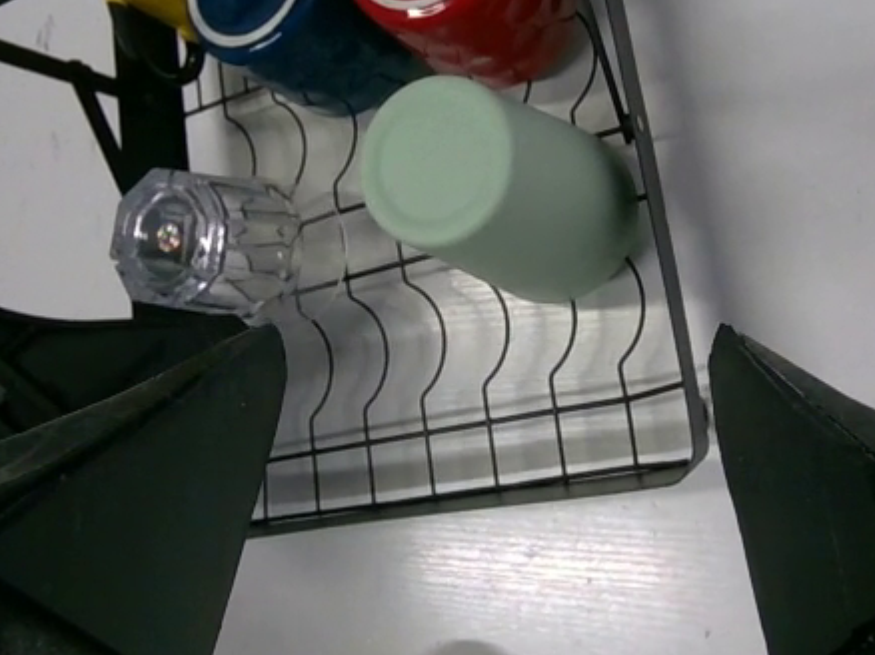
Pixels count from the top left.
Nearer to camera: the smooth cylindrical green tumbler, or the navy mug? The smooth cylindrical green tumbler.
what is distance between the navy mug near column 276, row 14 and the smooth cylindrical green tumbler near column 480, row 180
(in inches) 6.2 inches.
Ignore everything else; how wide is the smooth cylindrical green tumbler? (in inches) 2.5 inches.
